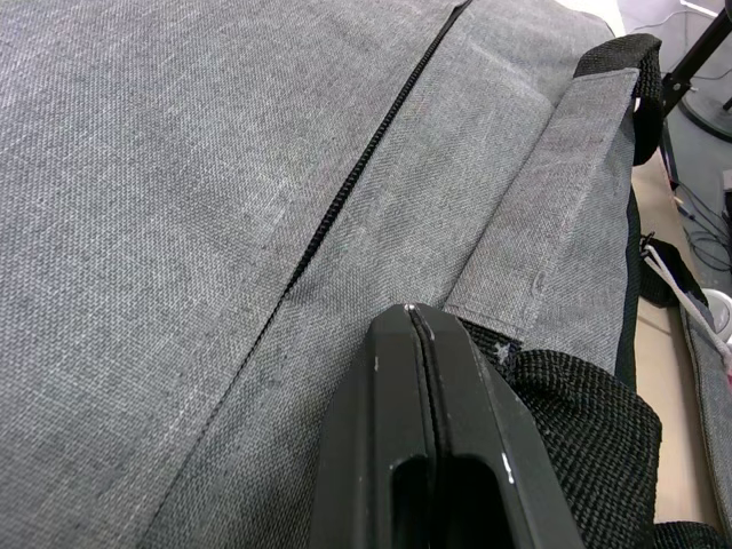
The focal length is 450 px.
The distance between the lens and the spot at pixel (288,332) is 8.9 centimeters.
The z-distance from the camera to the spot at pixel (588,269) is 11.8 centimeters.
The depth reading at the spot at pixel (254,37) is 10.9 centimeters.
